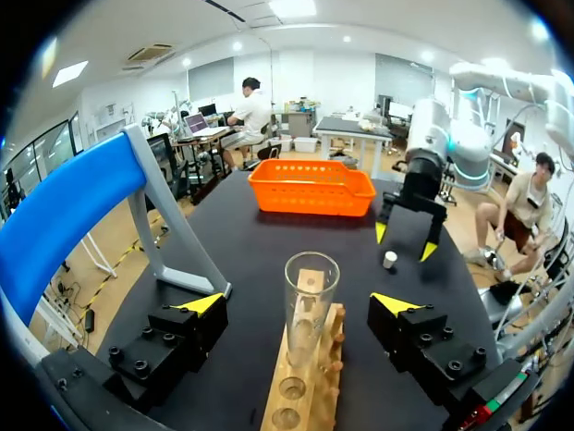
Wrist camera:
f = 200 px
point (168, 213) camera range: 204 mm
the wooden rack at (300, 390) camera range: 110 mm
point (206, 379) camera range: 170 mm
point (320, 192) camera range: 420 mm
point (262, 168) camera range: 523 mm
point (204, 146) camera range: 2731 mm
